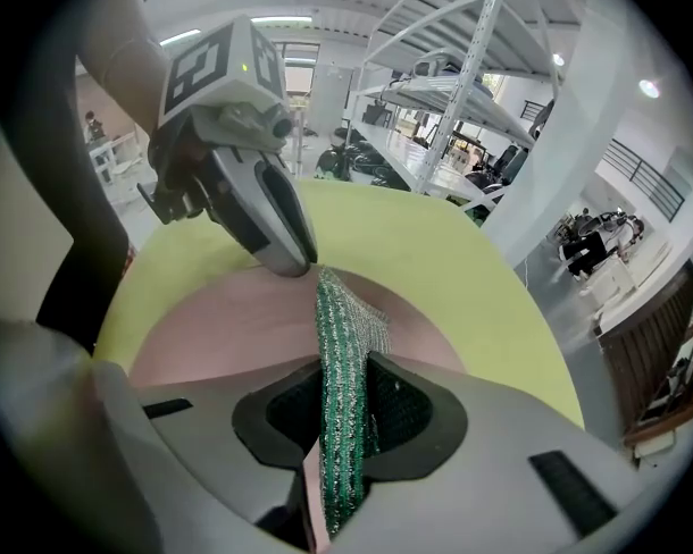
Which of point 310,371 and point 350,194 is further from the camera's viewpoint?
point 350,194

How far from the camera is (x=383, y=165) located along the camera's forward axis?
64.47 inches

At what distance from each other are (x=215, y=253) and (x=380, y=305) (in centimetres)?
19.1

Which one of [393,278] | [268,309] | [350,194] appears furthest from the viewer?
[350,194]

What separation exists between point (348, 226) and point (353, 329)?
7.39 inches

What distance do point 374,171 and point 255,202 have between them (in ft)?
6.109

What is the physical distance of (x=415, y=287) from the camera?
0.205m

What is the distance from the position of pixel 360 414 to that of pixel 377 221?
0.858 ft

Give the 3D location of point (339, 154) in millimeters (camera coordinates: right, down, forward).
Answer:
(-84, -1300, 1589)

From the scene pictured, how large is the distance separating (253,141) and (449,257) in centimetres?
29.1

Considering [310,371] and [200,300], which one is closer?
[310,371]

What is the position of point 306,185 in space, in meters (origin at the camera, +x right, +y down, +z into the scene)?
(-0.079, -0.177, 0.303)

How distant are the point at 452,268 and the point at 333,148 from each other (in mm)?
2031

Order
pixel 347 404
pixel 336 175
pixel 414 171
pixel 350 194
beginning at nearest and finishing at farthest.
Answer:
pixel 347 404 < pixel 350 194 < pixel 414 171 < pixel 336 175

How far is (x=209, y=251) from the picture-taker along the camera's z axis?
0.172 metres

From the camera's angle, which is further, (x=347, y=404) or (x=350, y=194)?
(x=350, y=194)

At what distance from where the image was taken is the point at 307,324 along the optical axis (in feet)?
0.474

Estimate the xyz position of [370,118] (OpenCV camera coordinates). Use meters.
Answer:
(0.356, -2.389, 2.001)

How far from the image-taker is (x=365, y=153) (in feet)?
5.466

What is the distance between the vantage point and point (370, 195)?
0.323 m

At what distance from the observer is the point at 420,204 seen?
34.6 centimetres

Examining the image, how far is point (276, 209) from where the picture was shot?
4.46 inches

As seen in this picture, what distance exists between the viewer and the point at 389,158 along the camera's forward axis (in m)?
0.834
